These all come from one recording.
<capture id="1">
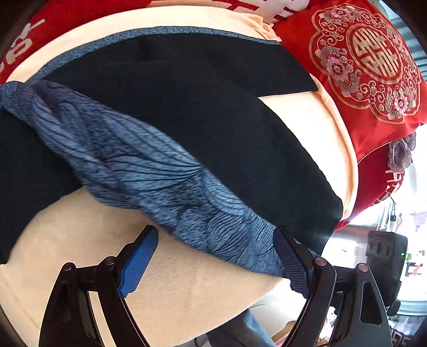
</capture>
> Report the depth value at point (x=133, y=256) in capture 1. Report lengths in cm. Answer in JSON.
{"value_cm": 7.5}
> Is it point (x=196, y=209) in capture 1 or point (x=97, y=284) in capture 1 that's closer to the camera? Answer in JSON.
{"value": "point (x=97, y=284) in capture 1"}
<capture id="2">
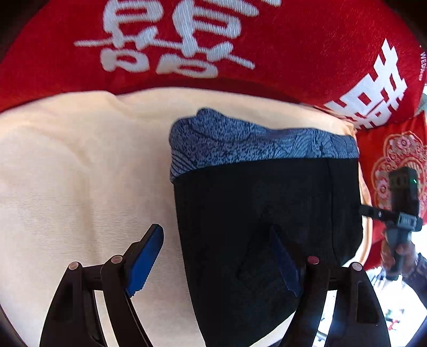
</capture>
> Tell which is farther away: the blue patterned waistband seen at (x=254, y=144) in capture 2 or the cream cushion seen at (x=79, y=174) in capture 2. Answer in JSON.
{"value": "cream cushion"}
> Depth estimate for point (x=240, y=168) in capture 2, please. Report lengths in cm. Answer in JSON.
{"value_cm": 10.2}
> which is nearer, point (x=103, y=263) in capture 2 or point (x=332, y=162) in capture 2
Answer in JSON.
{"value": "point (x=103, y=263) in capture 2"}
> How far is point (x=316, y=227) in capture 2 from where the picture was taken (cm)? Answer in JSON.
{"value_cm": 14.0}
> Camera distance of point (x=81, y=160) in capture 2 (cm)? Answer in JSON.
{"value_cm": 13.8}
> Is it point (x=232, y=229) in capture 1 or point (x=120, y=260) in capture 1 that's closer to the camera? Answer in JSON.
{"value": "point (x=120, y=260) in capture 1"}
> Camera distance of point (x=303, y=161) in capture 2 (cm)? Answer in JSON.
{"value_cm": 13.6}
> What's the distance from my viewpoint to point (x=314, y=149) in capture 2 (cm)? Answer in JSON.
{"value_cm": 15.3}
